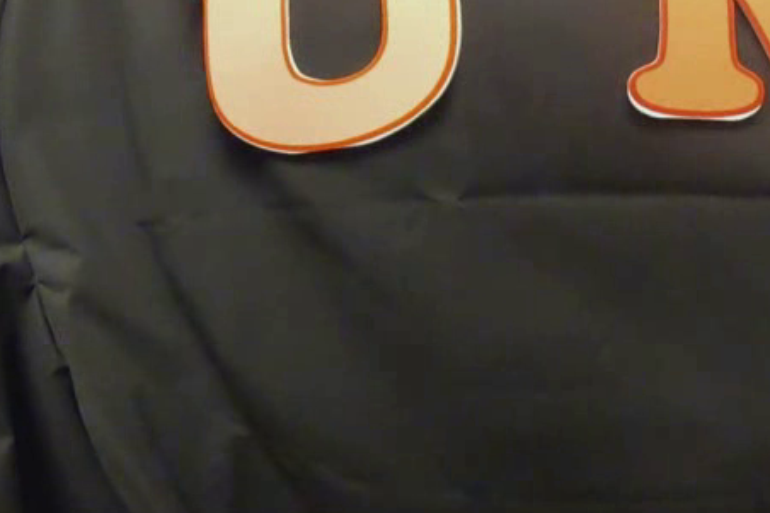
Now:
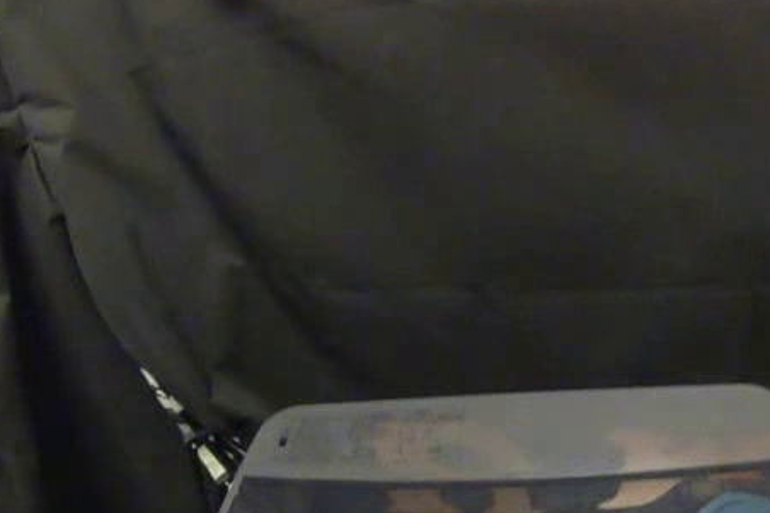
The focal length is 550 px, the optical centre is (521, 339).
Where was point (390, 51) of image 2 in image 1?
[405, 252]
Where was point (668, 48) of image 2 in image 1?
[692, 264]
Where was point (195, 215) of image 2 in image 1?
[201, 383]
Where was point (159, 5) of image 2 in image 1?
[171, 151]
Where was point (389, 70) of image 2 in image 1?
[402, 272]
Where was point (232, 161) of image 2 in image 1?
[240, 338]
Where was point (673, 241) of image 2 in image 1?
[681, 456]
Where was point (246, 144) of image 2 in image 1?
[254, 324]
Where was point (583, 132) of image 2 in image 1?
[598, 351]
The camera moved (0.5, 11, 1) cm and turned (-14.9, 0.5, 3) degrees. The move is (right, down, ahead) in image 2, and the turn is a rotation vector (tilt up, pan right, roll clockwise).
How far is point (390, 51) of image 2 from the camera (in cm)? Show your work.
Same point in image 1: (405, 252)
Lens distortion: too large to triangulate
Estimated depth ~ 46.7 cm
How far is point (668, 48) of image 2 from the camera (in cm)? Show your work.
Same point in image 1: (692, 264)
Lens distortion: too large to triangulate
Estimated depth ~ 44.2 cm
